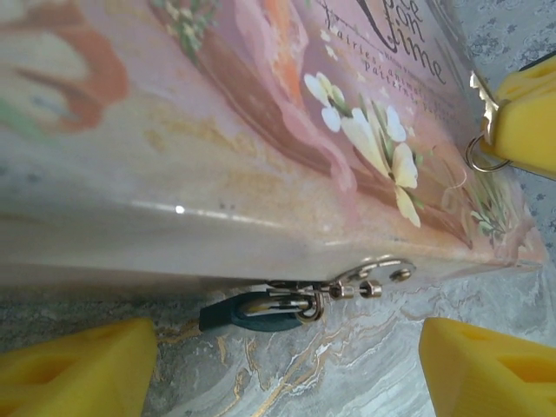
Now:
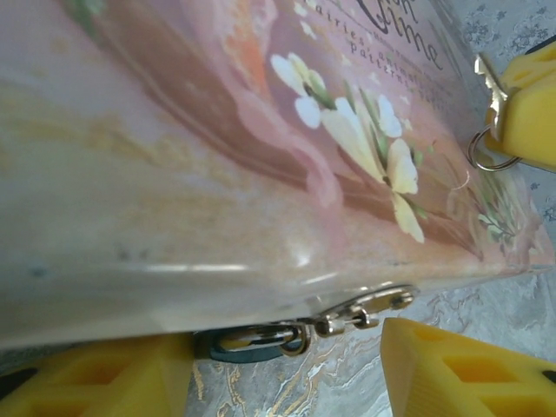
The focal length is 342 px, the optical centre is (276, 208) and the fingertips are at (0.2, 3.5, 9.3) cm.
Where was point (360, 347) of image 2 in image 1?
[363, 333]
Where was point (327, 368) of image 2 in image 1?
[334, 349]
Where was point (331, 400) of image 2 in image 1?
[336, 376]
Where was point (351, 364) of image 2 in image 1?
[355, 347]
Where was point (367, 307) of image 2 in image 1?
[373, 280]
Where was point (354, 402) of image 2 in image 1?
[356, 381]
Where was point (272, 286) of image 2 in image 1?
[306, 242]
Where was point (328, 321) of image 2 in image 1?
[341, 287]
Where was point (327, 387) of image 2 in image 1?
[332, 365]
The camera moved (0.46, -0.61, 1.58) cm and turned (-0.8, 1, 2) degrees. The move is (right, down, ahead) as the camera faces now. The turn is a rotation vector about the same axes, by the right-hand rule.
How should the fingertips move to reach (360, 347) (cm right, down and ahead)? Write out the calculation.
Match in image 1: (363, 333)
Lens distortion: small
Without the rotation = (363, 333) rotated by (0.8, -1, -2) degrees = (360, 324)
Disparity in y = 324 − 347 = -23 px
Pixels from centre = 324 − 208 = 116 px
Depth = (focal length × move down − pixels from centre × move ahead) / disparity = (342 × (-0.61) − 116 × 1.58) / (-23) = (-208.62 − 183.28) / (-23) = -391.9 / (-23) = 17.0 cm
Right of the camera = (x − centre x) × depth / focal length = (360 − 276) × 17.0 / 342 = 4.2 cm
Down from the camera = (y − centre y) × depth / focal length = (347 − 208) × 17.0 / 342 = 6.9 cm
Offset = (right, down, depth) − fingertips = (4.2, 6.9, 17.0) − (0.2, 3.5, 9.3) = (4.0, 3.4, 7.7) cm
Between the fingers? no
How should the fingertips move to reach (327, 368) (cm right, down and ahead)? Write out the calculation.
Match in image 1: (334, 349)
Lens distortion: small
Without the rotation = (334, 349) rotated by (0.8, -1, -2) degrees = (332, 341)
Disparity in y = 341 − 368 = -27 px
Pixels from centre = 341 − 208 = 133 px
Depth = (focal length × move down − pixels from centre × move ahead) / disparity = (342 × (-0.61) − 133 × 1.58) / (-27) = (-208.62 − 210.14) / (-27) = -418.76 / (-27) = 15.5 cm
Right of the camera = (x − centre x) × depth / focal length = (327 − 276) × 15.5 / 342 = 2.3 cm
Down from the camera = (y − centre y) × depth / focal length = (368 − 208) × 15.5 / 342 = 7.3 cm
Offset = (right, down, depth) − fingertips = (2.3, 7.3, 15.5) − (0.2, 3.5, 9.3) = (2.1, 3.8, 6.2) cm
Between the fingers? no
